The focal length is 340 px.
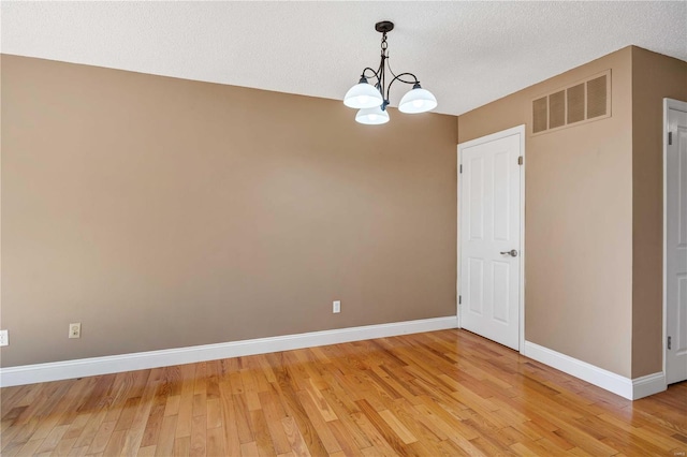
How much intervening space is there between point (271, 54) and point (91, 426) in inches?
112

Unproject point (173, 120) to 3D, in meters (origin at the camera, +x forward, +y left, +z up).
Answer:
(3.09, 1.53, 0.97)

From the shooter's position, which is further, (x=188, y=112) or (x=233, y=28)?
(x=188, y=112)

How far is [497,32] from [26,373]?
4.35 meters

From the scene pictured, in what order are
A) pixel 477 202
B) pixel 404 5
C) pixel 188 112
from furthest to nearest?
pixel 477 202, pixel 188 112, pixel 404 5

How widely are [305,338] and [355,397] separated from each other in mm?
1103

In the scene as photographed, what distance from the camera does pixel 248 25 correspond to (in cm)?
227

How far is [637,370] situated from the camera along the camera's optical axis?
8.21 ft

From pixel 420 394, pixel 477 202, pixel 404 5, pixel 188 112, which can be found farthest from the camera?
pixel 477 202

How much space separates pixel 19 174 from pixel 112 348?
157 cm

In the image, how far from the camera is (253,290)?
132 inches

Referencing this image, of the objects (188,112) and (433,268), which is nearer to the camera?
(188,112)

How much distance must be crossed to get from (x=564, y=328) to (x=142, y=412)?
11.0ft

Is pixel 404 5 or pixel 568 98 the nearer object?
pixel 404 5

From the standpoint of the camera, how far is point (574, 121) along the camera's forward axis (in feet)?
9.41

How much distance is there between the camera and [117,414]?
2.31 metres

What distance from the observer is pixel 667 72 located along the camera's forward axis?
104 inches

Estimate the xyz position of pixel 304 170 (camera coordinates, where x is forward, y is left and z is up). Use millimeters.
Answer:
(3518, 402, 600)

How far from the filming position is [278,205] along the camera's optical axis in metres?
3.43

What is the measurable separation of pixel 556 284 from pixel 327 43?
110 inches

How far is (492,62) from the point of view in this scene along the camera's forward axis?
110 inches

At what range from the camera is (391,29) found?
7.43ft

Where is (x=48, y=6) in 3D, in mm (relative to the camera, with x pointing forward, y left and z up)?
(2076, 1784, 1342)
